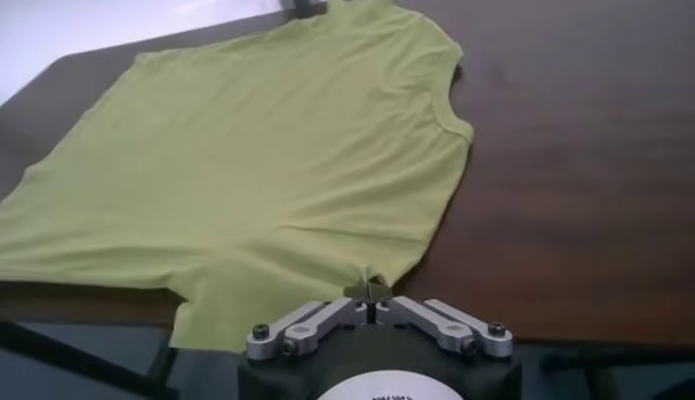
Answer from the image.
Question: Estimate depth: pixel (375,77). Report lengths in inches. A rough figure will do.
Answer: ~18 inches

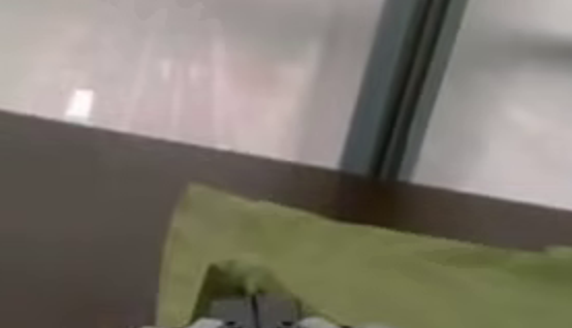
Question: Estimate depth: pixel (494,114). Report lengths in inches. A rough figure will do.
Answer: ~35 inches

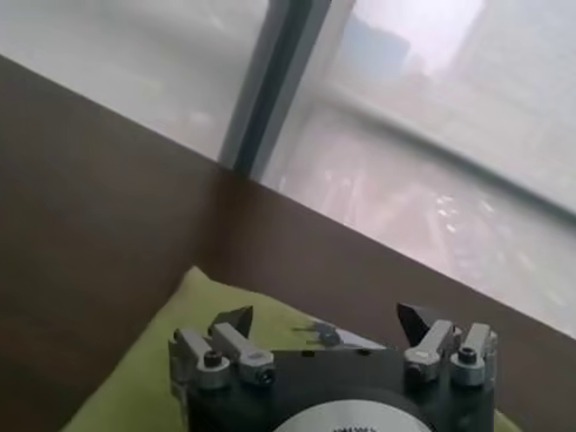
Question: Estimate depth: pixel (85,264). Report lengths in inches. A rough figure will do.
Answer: ~13 inches

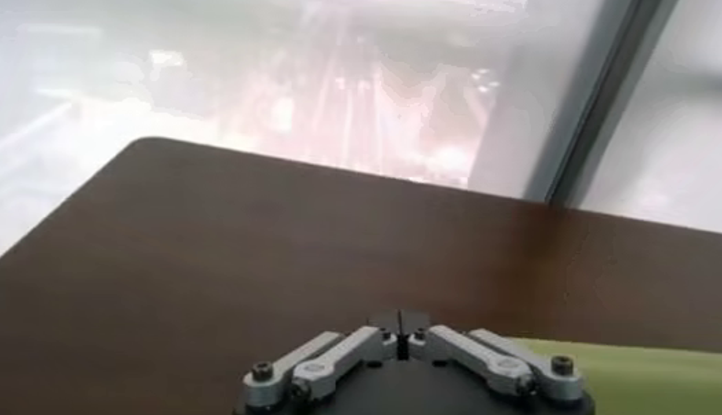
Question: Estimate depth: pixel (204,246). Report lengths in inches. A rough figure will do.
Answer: ~14 inches

